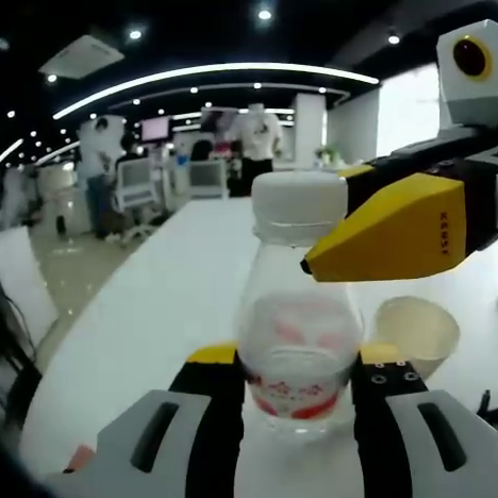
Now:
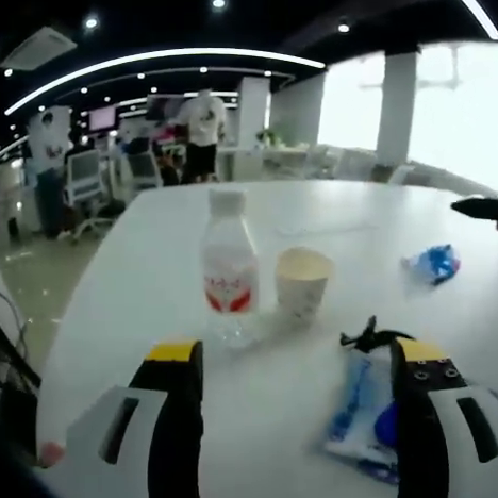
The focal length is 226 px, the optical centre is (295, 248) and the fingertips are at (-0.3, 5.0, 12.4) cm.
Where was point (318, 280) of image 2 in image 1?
[435, 360]
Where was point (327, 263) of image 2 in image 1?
[451, 329]
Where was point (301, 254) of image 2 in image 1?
[411, 311]
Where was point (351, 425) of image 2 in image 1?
out of view
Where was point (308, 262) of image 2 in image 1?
[420, 325]
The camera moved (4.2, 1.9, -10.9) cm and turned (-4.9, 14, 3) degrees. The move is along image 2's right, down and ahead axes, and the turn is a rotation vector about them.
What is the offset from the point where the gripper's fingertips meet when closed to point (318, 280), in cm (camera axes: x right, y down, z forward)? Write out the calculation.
Same point in image 1: (435, 360)
Lens distortion: too large to triangulate
Depth ≈ 24.2 cm
Right of the camera = (x − centre x) × depth ÷ focal length = (318 − 295) × 24.2 ÷ 226 = 2.5 cm
Down from the camera = (y − centre y) × depth ÷ focal length = (280 − 248) × 24.2 ÷ 226 = 3.4 cm
Offset = (right, down, depth) − fingertips = (2.5, 3.4, 24.2) − (-0.3, 5.0, 12.4) = (2.8, -1.6, 11.8) cm
Would the fingertips close on that exact spot? no
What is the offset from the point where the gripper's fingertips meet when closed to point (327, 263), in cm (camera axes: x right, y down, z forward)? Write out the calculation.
Same point in image 1: (451, 329)
Lens distortion: too large to triangulate
Depth ≈ 27.4 cm
Right of the camera = (x − centre x) × depth ÷ focal length = (327 − 295) × 27.4 ÷ 226 = 3.9 cm
Down from the camera = (y − centre y) × depth ÷ focal length = (263 − 248) × 27.4 ÷ 226 = 1.8 cm
Offset = (right, down, depth) − fingertips = (3.9, 1.8, 27.4) − (-0.3, 5.0, 12.4) = (4.2, -3.2, 15.0) cm
Would the fingertips close on that exact spot? no
